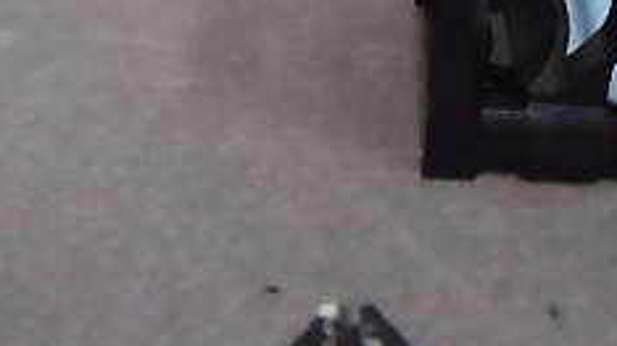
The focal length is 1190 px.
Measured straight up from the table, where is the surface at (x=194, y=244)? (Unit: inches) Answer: 0.0 in
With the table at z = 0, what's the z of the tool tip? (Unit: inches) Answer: 4.5 in
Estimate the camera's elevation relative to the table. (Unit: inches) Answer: 8.2 in
